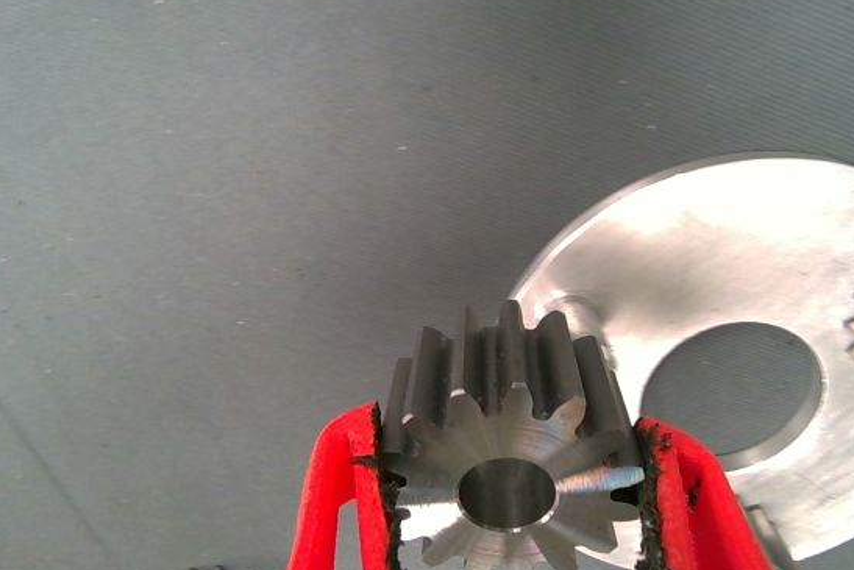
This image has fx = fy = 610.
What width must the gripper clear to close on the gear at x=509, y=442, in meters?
0.035 meters
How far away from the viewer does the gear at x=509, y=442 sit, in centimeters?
8.6 centimeters
